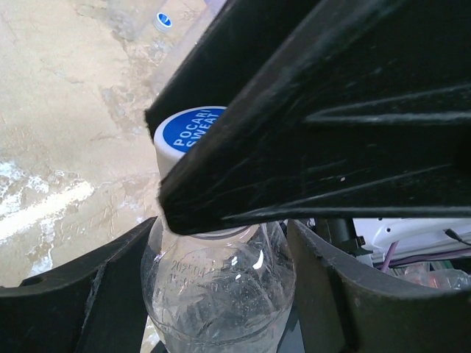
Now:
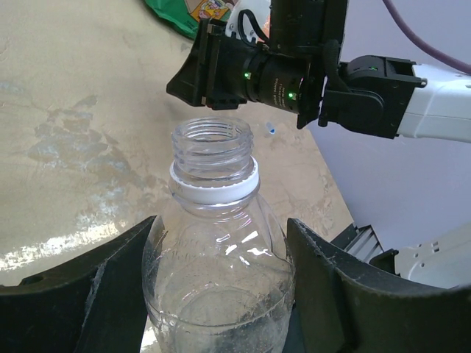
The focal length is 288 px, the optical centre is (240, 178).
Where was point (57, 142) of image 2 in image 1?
out of view
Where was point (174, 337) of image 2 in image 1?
moved
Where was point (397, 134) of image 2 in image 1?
moved
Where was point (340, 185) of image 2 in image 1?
hidden
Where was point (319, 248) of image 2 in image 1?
on the gripper
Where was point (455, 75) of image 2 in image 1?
moved
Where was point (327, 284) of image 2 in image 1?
on the gripper
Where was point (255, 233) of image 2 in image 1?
moved
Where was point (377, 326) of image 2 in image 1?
on the gripper
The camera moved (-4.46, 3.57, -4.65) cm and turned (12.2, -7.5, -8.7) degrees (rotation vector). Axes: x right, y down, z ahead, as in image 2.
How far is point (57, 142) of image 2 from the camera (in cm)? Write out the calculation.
In image 1: out of view, so can't triangulate
Depth by eye ≈ 30.8 cm
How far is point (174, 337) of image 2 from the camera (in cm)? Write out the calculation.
In image 1: it moved, so can't triangulate
Depth by eye ≈ 10.2 cm
